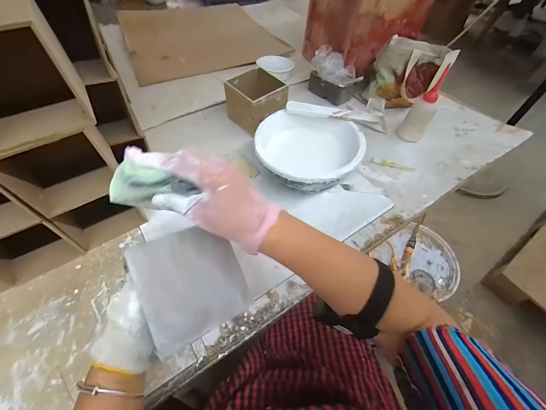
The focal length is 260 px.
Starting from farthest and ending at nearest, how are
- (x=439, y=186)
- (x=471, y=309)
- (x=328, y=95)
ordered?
(x=471, y=309), (x=328, y=95), (x=439, y=186)

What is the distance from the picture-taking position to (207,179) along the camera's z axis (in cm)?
23.9

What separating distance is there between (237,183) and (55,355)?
0.381 m

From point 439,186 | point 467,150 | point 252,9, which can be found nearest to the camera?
point 439,186

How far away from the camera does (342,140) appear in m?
0.566

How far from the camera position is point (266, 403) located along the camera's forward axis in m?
0.421

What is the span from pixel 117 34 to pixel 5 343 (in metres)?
1.040

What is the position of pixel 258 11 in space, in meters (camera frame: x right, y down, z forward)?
(-0.069, -0.921, 1.230)

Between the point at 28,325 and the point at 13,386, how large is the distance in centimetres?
8.0

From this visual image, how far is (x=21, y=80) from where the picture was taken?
0.372 metres

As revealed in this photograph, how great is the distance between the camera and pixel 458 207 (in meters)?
1.529

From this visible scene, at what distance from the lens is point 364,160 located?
0.615 m

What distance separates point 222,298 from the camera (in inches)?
11.19

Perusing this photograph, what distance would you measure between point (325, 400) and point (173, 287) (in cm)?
32.8

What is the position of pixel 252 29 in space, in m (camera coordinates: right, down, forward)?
(-0.079, -0.681, 1.000)

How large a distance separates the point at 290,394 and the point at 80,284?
38.9 cm

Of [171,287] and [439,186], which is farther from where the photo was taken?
[439,186]

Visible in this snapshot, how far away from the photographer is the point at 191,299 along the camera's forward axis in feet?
0.874

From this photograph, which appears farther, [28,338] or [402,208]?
[402,208]

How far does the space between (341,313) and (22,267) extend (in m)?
0.525

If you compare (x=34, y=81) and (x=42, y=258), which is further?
(x=42, y=258)

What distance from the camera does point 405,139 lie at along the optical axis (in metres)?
0.659

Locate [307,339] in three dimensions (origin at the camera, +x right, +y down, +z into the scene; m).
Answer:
(0.071, 0.278, 0.534)
